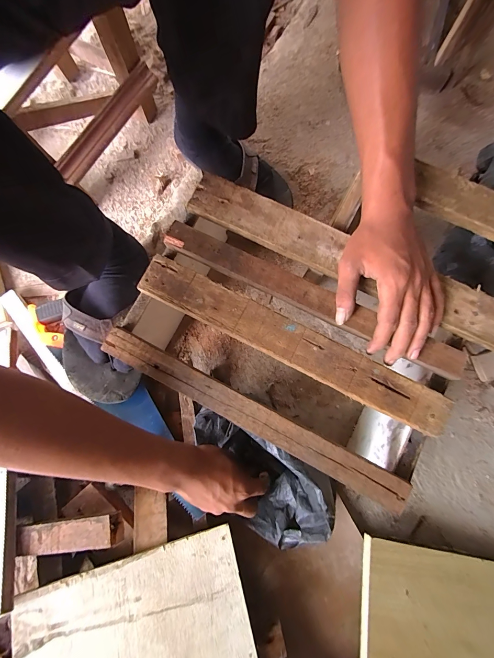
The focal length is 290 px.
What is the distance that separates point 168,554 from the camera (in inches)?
14.89

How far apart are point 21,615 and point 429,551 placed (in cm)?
52.4

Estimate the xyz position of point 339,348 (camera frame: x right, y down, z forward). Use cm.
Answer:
(10.1, 2.1, 31.9)

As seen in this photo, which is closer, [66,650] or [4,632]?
[66,650]

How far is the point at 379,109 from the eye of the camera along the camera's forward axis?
0.893ft

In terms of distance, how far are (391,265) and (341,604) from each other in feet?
1.502

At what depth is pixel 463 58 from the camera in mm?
507

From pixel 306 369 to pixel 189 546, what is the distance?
28.7 cm

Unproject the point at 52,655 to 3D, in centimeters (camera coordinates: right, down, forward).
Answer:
(-22.7, 38.0, 34.0)

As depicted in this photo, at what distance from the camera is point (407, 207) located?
0.293m

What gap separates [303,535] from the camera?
379mm

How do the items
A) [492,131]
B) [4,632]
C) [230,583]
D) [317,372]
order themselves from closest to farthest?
[317,372] < [230,583] < [4,632] < [492,131]

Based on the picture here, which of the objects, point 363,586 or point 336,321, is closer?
point 336,321

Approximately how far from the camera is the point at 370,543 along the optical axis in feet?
1.305

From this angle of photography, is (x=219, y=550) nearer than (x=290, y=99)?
Yes

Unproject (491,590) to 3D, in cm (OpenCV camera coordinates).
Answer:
(32.6, 34.9, 38.9)

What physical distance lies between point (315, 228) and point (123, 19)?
0.489m

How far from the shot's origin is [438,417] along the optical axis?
30.1 cm

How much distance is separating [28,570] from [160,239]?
548 mm

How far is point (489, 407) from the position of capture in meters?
0.449

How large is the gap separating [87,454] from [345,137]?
637 millimetres

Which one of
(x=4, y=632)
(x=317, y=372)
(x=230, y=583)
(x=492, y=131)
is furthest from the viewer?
(x=492, y=131)

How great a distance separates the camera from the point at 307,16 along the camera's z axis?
60.7cm
